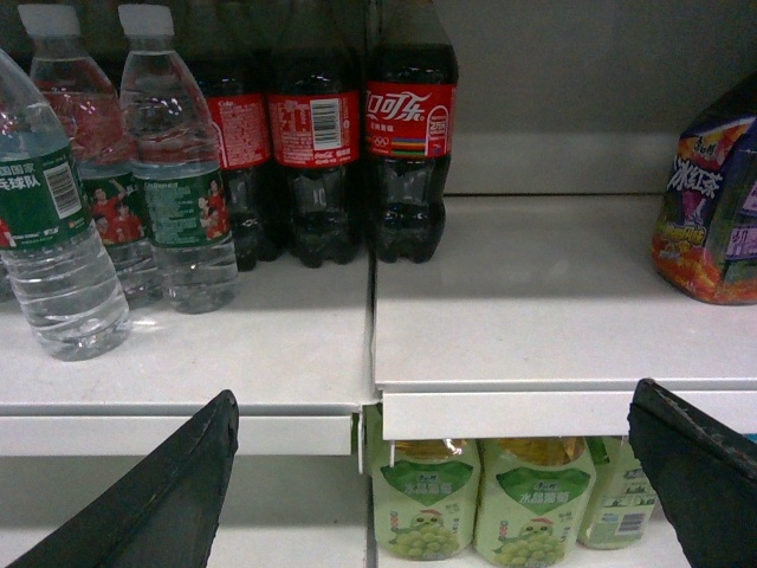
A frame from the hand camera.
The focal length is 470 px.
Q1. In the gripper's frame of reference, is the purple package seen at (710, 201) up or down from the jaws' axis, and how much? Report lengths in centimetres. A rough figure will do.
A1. 5 centimetres down

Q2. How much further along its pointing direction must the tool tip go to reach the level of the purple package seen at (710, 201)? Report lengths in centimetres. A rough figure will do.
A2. approximately 28 centimetres

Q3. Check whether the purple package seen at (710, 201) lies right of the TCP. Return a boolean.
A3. true

